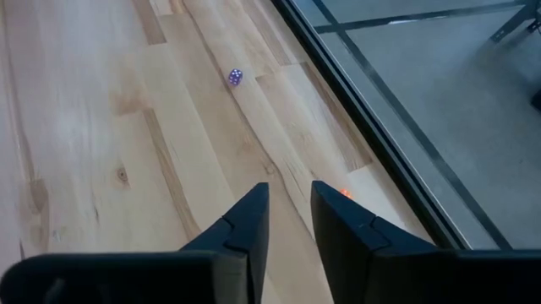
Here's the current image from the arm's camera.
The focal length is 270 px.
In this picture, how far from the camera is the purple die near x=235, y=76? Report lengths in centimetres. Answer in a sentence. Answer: I'd estimate 33.7cm.
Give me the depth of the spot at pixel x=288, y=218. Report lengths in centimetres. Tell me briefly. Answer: Somewhere near 27.8cm.
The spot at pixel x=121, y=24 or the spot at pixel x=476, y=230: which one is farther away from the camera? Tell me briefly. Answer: The spot at pixel x=476, y=230, I'd say.
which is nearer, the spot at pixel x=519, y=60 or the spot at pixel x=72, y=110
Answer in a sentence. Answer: It's the spot at pixel x=72, y=110.
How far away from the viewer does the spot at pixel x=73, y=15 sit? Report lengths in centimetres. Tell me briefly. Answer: Looks like 34.2cm.
